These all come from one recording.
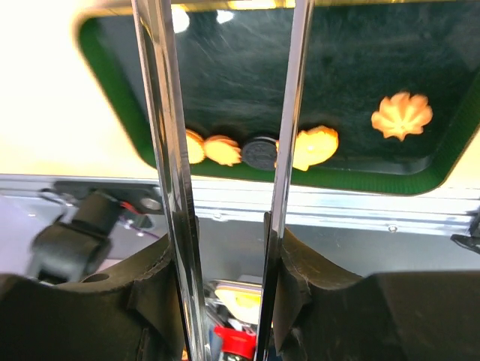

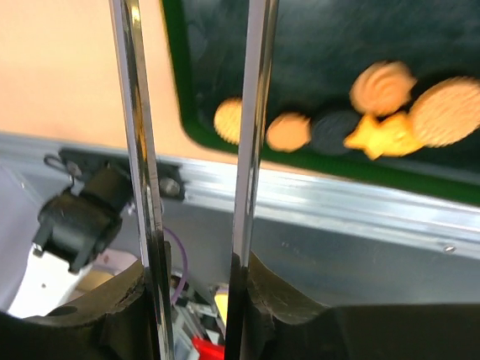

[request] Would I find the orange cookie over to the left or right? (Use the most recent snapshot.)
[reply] right
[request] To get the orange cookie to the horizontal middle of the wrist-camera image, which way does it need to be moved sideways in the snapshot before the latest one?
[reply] left
